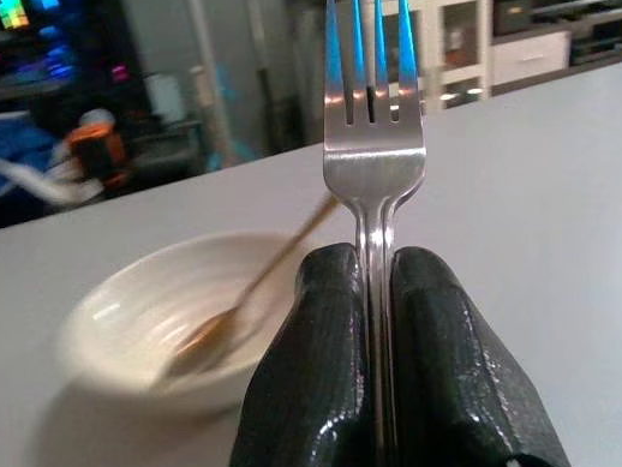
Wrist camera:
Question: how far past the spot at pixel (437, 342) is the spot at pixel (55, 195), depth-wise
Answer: Around 63.8 cm deeper.

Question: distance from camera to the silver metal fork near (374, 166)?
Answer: Estimated at 12.2 cm.

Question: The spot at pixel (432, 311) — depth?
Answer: Close to 7.1 cm.

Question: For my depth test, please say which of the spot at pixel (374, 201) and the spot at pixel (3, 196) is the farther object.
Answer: The spot at pixel (3, 196) sits farther back.

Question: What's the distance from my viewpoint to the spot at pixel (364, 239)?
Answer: About 10.8 cm.

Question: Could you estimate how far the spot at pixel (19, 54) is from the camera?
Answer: 103.9 cm.

